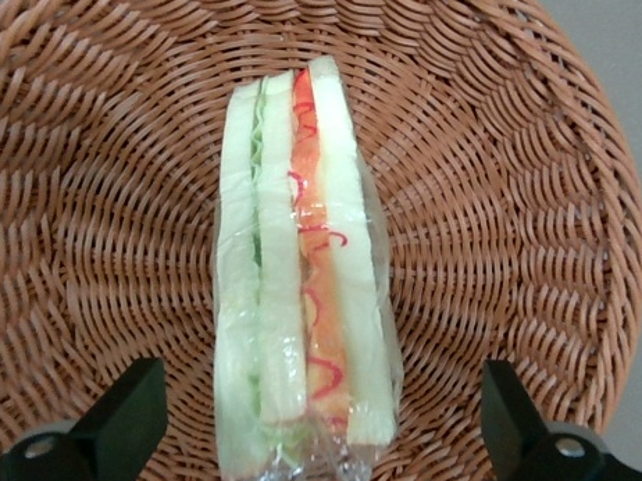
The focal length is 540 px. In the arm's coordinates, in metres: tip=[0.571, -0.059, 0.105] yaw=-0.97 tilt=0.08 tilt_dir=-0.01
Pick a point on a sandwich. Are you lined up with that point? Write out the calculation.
Sandwich: at (303, 259)
Where the gripper would land: (327, 368)
Gap right in the image: about -0.007 m
Gap up in the image: about 0.034 m
Image right, in the arm's axes = (cos(yaw), sin(yaw)) = (cos(-0.97), sin(-0.97)) = (0.565, -0.825)
Image up, in the arm's axes = (-sin(yaw), cos(yaw)) = (0.825, 0.565)
Move = gap right * image right + gap up * image up = -0.007 * (0.565, -0.825) + 0.034 * (0.825, 0.565) = (0.024, 0.025) m
Goal = tip + move = (0.571, -0.059) + (0.024, 0.025) = (0.595, -0.034) m
Length of the move = sqrt(0.024^2 + 0.025^2) = 0.035 m
Lined up (within 0.02 m)? 0.035 >= 0.02, so no
